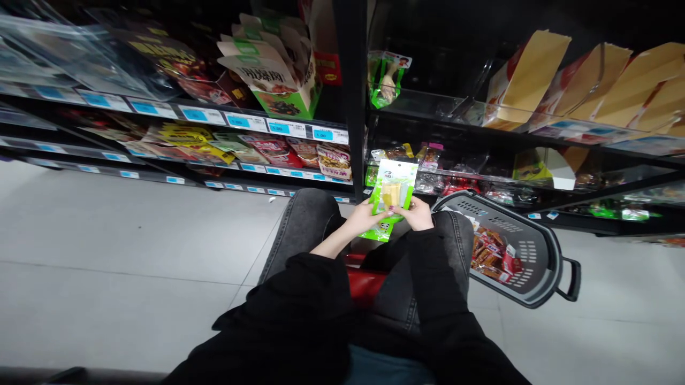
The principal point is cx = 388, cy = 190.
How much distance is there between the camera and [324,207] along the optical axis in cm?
39.5

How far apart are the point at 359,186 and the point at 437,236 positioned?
0.40 meters

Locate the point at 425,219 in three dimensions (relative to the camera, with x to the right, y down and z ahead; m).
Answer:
(0.075, 0.077, 0.349)

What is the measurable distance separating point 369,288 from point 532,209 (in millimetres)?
1019

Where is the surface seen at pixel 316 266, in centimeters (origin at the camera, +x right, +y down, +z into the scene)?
(-12.0, 16.6, 28.5)

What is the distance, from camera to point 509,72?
350 mm

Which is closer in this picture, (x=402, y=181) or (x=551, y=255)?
(x=402, y=181)

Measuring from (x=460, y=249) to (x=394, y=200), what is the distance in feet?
0.67

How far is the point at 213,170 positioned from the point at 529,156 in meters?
1.42

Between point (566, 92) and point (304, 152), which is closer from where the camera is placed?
point (566, 92)

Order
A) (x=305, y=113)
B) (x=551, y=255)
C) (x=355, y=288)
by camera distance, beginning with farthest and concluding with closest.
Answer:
(x=551, y=255) → (x=355, y=288) → (x=305, y=113)

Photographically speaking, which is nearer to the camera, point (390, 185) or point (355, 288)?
point (390, 185)

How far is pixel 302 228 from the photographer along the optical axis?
0.35 m

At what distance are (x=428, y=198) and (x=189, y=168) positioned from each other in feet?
3.87

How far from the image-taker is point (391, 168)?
1.203 ft

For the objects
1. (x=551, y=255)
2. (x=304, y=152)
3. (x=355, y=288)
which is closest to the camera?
(x=355, y=288)

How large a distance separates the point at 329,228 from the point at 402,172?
0.23 meters

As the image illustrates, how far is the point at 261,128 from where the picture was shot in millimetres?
376

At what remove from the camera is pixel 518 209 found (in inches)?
38.33

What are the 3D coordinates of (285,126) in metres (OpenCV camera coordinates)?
(-0.224, -0.185, 0.373)

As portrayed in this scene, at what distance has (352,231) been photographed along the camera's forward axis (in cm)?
33.3

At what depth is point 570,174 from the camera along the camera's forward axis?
1.832ft

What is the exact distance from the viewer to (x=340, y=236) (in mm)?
322
